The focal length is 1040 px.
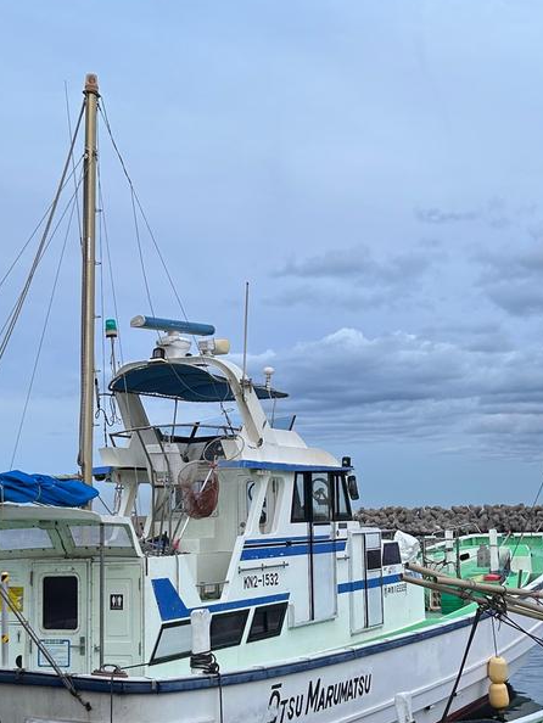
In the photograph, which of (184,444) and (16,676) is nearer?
(16,676)

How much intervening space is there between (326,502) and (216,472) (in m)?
1.96

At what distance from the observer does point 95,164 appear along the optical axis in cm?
1447

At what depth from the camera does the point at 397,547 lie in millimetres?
16562

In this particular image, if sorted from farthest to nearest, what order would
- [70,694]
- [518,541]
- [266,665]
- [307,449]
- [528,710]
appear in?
[518,541]
[528,710]
[307,449]
[266,665]
[70,694]

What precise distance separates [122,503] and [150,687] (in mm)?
4667

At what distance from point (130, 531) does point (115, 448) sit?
3306 mm

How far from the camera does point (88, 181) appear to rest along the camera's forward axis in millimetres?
14402

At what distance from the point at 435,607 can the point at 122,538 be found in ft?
29.8

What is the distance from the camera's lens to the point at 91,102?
575 inches

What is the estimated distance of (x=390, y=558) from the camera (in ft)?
53.7

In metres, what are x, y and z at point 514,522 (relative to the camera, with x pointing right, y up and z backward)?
(16.01, -10.70, -67.48)

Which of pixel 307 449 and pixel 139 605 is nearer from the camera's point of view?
pixel 139 605

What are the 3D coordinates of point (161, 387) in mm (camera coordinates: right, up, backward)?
(-1564, -396, -15088)

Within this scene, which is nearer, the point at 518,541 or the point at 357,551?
the point at 357,551

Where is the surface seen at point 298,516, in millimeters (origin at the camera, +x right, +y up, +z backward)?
(387, -2167, -14393)

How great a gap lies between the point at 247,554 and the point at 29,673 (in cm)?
324

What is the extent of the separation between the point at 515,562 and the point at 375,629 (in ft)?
33.9

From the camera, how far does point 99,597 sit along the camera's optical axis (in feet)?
38.6

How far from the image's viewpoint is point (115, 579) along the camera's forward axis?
39.8 ft

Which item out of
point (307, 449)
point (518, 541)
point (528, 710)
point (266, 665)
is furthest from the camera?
point (518, 541)

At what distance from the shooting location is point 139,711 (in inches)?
403

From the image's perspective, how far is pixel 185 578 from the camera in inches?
490
